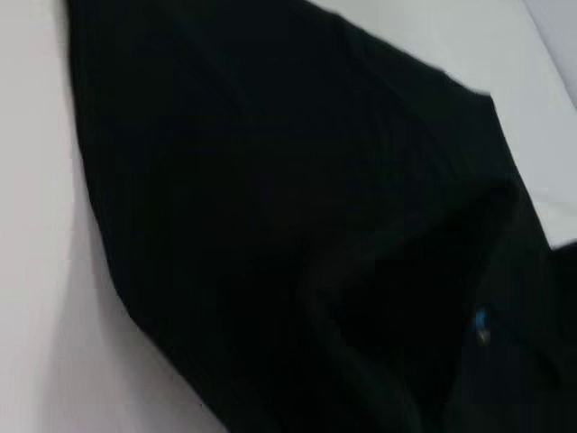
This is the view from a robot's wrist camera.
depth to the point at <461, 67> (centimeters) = 66
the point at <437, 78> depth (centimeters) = 57
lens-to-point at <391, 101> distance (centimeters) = 49
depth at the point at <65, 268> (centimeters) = 23
